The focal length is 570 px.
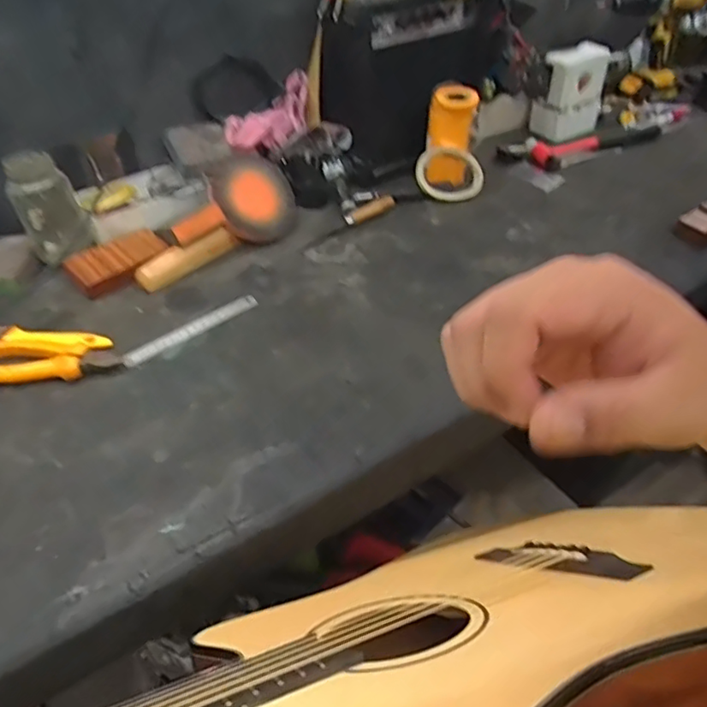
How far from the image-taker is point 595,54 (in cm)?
94.4

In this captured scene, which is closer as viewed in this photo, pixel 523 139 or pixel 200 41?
pixel 200 41

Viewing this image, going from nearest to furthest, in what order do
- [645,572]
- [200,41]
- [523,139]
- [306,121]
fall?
[645,572]
[200,41]
[306,121]
[523,139]

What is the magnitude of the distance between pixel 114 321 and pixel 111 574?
0.333 metres

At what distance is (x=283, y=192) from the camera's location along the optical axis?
81.7 centimetres

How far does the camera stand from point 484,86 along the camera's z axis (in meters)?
0.928

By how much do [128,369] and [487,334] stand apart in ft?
1.622

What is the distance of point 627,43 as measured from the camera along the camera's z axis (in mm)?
1119

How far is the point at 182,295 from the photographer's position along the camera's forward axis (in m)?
0.712

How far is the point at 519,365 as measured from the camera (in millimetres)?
220

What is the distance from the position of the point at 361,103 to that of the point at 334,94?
5.5cm

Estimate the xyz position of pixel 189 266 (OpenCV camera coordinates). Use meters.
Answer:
(-0.211, -0.112, 0.736)

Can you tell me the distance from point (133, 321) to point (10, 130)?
30.5cm

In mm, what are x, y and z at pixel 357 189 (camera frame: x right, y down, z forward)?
(6, -257, 900)

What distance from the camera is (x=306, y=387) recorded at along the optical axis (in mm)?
596

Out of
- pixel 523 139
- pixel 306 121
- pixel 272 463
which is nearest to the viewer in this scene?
pixel 272 463

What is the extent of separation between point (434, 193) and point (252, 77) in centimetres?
32.2

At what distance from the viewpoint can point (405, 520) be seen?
1117mm

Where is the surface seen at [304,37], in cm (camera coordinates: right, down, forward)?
(-7.3, -47.2, 85.8)

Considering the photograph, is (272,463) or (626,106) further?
(626,106)

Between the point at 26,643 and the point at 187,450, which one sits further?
the point at 187,450

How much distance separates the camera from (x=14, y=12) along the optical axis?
0.663 metres

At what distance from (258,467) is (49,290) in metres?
0.399
